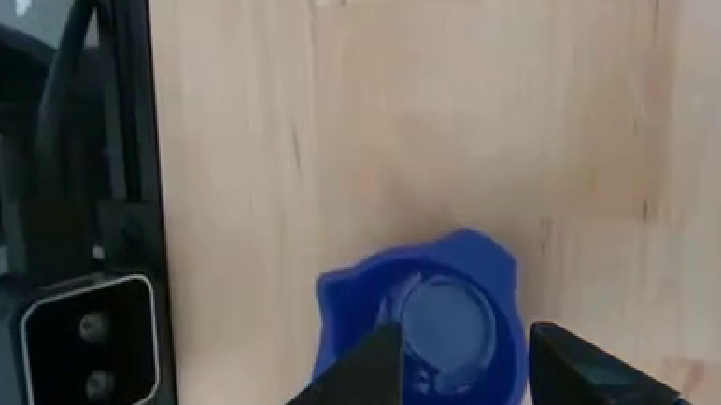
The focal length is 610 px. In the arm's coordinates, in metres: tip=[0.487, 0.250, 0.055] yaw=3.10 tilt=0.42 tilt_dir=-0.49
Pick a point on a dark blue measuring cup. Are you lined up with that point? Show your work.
Dark blue measuring cup: at (434, 286)
Going straight down, the gripper lands at: (511, 298)
Error right in the picture ≈ -0.023 m
Error up in the picture ≈ -0.003 m
Picture right, in the arm's axes = (cos(yaw), sin(yaw)) = (cos(3.10), sin(3.10)) = (-0.999, 0.042)
Picture up, in the arm's axes = (-sin(yaw), cos(yaw)) = (-0.042, -0.999)
Move = error right · picture right + error up · picture up = -0.023 · (-0.999, 0.042) + (-0.003) · (-0.042, -0.999) = (0.023, 0.002) m
Goal = tip + move = (0.487, 0.250) + (0.023, 0.002) = (0.510, 0.252) m
Length of the move = √(0.023² + 0.002²) = 0.023 m
Lined up (within 0.02 m)? 0.023 ≥ 0.02, so no
